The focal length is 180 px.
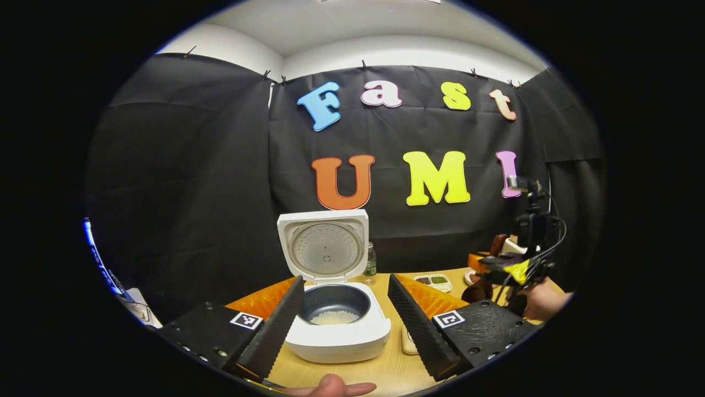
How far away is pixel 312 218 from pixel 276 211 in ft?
1.994

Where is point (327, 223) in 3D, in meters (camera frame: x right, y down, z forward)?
(-0.055, 0.064, 0.407)

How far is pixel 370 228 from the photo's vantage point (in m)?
0.823

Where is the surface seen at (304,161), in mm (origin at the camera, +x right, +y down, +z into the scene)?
(-243, -226, 878)

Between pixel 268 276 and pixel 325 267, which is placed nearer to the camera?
pixel 325 267

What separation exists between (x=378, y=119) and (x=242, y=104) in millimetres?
744

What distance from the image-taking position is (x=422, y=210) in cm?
78.2

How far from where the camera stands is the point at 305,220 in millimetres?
389

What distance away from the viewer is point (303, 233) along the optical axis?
40.6cm

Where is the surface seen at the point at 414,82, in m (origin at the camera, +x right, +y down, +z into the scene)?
(0.370, -0.773, 0.766)

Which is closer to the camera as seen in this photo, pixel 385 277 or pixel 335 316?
pixel 335 316

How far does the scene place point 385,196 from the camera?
821 millimetres

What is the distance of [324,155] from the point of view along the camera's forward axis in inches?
34.04

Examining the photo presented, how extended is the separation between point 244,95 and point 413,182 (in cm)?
105.6

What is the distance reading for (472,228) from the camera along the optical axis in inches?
29.23

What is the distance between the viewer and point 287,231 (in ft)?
1.297

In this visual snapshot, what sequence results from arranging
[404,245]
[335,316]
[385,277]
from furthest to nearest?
[404,245]
[385,277]
[335,316]

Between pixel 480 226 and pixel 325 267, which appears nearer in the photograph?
pixel 325 267

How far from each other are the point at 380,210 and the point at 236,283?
80.1cm

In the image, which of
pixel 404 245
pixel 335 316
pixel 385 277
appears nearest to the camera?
pixel 335 316

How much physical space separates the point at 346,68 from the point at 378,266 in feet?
4.475

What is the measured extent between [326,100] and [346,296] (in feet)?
3.437

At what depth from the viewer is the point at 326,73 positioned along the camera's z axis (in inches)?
32.82
